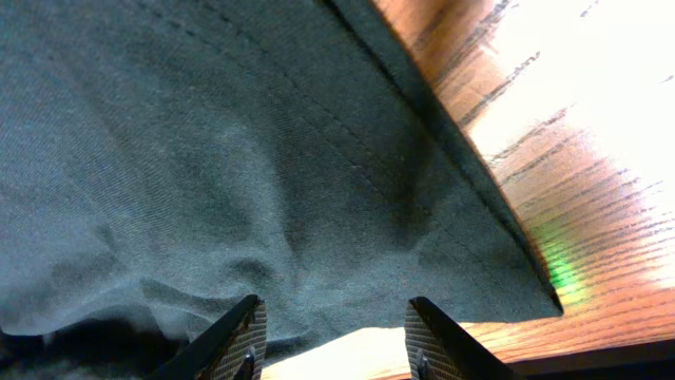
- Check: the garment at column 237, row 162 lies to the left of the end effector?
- yes
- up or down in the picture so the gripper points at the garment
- up
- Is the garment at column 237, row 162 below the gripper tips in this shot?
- no
